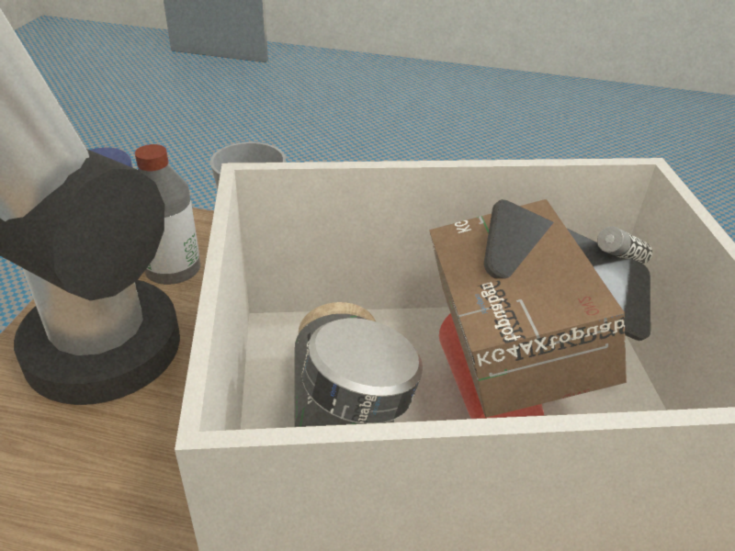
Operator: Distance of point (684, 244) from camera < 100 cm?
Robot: Yes.
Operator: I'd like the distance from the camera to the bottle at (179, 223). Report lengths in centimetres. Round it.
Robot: 68 cm.
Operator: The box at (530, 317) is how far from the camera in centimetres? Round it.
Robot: 46 cm.
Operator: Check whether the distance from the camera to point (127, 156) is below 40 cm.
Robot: No.
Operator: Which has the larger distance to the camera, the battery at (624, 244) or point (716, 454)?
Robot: The battery at (624, 244).
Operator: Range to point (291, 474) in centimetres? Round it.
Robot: 38 cm.
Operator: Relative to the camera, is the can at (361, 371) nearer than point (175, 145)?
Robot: Yes.
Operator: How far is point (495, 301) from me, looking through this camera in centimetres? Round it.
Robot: 48 cm.
